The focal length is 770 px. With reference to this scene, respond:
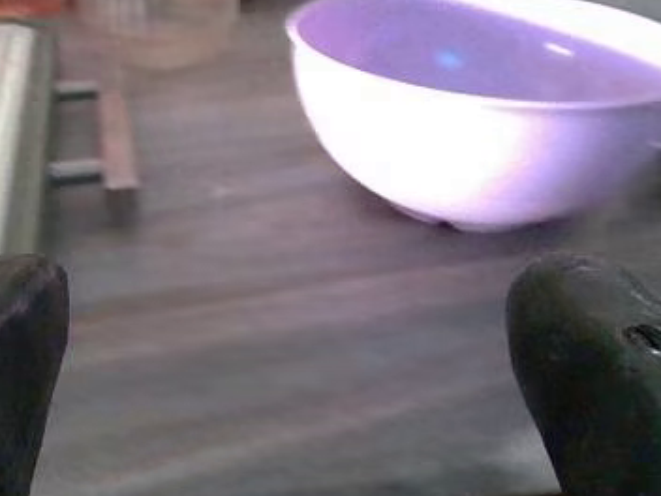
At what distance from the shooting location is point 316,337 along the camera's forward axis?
22.4cm

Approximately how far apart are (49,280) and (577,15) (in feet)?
0.94

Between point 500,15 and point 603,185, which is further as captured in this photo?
point 500,15

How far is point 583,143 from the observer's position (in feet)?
0.76

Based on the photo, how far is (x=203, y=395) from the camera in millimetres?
199

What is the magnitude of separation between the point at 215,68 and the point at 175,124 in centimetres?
8.2

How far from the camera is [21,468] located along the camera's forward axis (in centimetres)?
7.9

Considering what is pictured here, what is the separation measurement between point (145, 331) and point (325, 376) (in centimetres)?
5.4

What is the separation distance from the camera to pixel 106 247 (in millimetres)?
253

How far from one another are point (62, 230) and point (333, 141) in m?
0.10

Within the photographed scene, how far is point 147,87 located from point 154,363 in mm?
217

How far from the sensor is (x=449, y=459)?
19.0 centimetres

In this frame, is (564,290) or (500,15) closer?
(564,290)

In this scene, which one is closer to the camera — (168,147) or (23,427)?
(23,427)

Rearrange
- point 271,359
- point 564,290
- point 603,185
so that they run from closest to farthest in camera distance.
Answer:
1. point 564,290
2. point 271,359
3. point 603,185

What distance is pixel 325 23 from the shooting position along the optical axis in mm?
301

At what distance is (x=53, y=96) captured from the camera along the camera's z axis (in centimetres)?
32.9

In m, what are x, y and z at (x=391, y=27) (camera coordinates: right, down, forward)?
(0.026, -0.097, 0.339)

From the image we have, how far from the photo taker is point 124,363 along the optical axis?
20.5 centimetres

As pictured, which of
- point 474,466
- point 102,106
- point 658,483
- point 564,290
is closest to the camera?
point 658,483

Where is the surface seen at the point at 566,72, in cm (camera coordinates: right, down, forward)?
(9.7, -7.3, 32.7)

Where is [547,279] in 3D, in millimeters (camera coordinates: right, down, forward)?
(26, 4, 97)

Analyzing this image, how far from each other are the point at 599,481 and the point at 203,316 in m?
0.16
